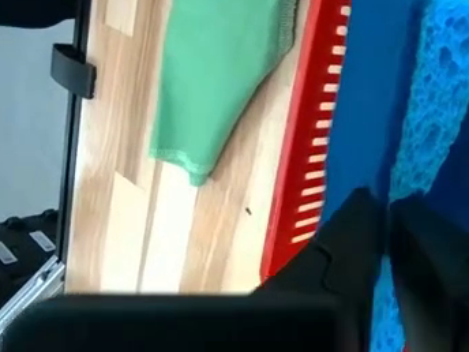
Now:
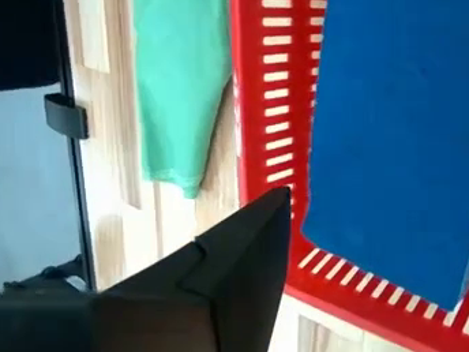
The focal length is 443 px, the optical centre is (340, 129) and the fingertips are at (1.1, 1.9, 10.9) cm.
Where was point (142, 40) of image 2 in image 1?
[178, 12]
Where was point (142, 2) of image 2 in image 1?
out of view
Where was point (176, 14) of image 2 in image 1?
out of view
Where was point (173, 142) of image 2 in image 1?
[190, 123]
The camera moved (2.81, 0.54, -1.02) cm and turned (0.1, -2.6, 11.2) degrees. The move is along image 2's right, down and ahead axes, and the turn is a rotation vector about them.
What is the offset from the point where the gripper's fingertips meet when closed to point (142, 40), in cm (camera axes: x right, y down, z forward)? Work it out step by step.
Match in image 1: (178, 12)
Lens distortion: small
Without the rotation = (178, 12) rotated by (-0.1, 2.6, -11.2) degrees = (181, 46)
Parallax in x = 181 - 142 = 39 px
Pixels from centre = 181 - 340 = -159 px
Depth = (focal length · move right - pixels from centre · move ahead) / parallax = (443 · 2.81 - (-159) · (-1.02)) / 39 = (1244.83 - 162.18) / 39 = 1082.65 / 39 = 27.8 cm
Right of the camera = (x - centre x) · depth / focal length = (142 - 340) · 27.8 / 443 = -12.4 cm
Down from the camera = (y - centre y) · depth / focal length = (40 - 129) · 27.8 / 443 = -5.6 cm
From the fingertips = (right, down, depth) - fingertips = (-12.4, -5.6, 27.8) - (1.1, 1.9, 10.9) = (-13.5, -7.5, 16.9) cm
Would closing now pinch that exact spot? no
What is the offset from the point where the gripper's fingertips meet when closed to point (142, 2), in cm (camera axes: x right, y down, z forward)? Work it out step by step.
Match in image 1: out of view, so can't triangulate
Depth by eye ≈ 26.4 cm
Right of the camera = (x - centre x) · depth / focal length = (142 - 340) · 26.4 / 443 = -11.8 cm
Down from the camera = (y - centre y) · depth / focal length = (2 - 129) · 26.4 / 443 = -7.6 cm
From the fingertips = (right, down, depth) - fingertips = (-11.8, -7.6, 26.4) - (1.1, 1.9, 10.9) = (-12.9, -9.5, 15.5) cm
Would closing now pinch that exact spot? no
